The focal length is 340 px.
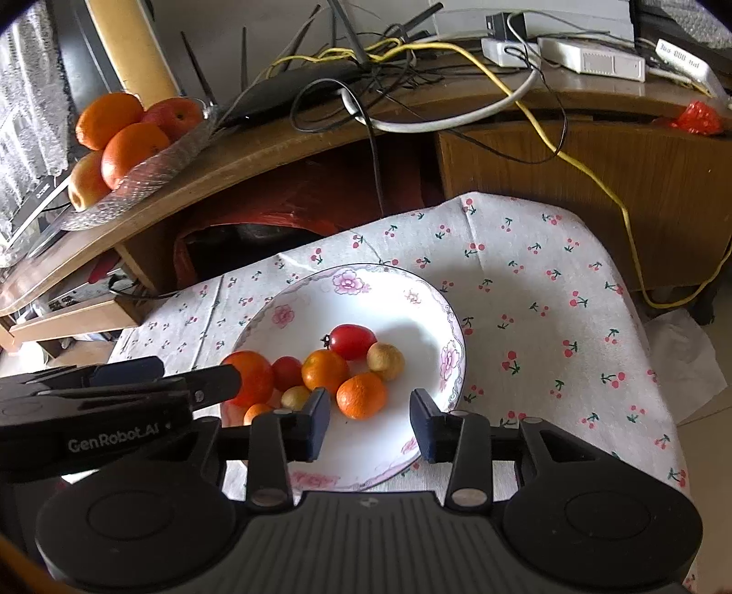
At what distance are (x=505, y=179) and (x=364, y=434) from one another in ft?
0.858

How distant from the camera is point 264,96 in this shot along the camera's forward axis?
0.352 metres

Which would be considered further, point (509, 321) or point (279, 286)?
point (279, 286)

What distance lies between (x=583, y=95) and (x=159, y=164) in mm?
412

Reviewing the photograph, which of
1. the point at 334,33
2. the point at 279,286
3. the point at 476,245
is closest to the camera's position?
the point at 476,245

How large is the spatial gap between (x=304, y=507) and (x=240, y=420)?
202 mm

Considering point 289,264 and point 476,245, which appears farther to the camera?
point 289,264

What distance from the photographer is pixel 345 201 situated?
1.305 ft

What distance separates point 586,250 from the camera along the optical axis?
251mm

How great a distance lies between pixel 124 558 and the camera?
0.032 m

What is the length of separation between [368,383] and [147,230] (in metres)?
0.395

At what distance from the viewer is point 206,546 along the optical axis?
0.040 meters

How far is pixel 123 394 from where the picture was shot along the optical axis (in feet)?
0.319

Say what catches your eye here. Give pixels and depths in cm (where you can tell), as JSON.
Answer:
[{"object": "small red tomato", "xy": [287, 373], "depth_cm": 24.5}, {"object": "cherry-print cloth", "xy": [549, 297], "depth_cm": 24.4}, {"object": "oval red tomato", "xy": [350, 341], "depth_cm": 24.4}, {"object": "tan round fruit", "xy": [385, 361], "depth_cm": 22.6}, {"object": "small yellowish fruit", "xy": [296, 396]}, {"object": "small orange", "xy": [362, 395], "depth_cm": 21.1}]

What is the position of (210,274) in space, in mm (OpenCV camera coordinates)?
(-223, -60, 443)

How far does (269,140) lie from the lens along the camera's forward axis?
0.944 feet

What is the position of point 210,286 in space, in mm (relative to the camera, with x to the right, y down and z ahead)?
(-195, -38, 389)

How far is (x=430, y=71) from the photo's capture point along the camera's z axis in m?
0.325
